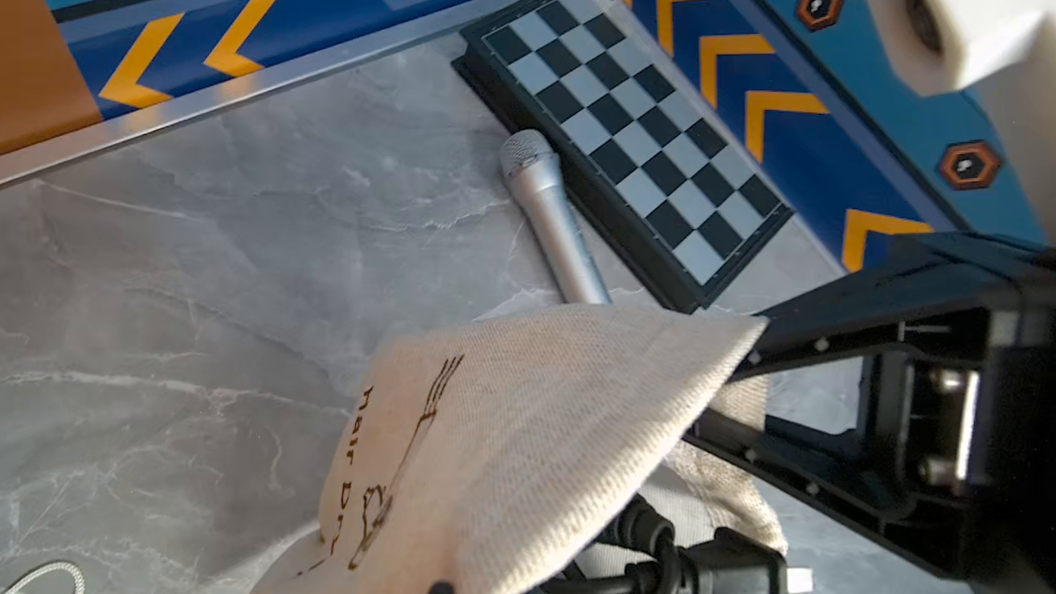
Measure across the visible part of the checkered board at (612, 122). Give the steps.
True span: about 31.2 cm
Opposite edges: (511, 7), (740, 269)
Span in the image = sqrt((740 - 511)^2 + (269 - 7)^2) = 348 px
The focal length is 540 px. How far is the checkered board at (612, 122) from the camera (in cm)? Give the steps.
Depth = focal length * true span / span in the image = 540 * 31.2 / 348 = 48.4 cm
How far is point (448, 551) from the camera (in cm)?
10.1
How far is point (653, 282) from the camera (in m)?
0.479
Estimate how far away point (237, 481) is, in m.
0.347
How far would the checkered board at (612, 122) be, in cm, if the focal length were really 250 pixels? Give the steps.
Depth = focal length * true span / span in the image = 250 * 31.2 / 348 = 22.4 cm
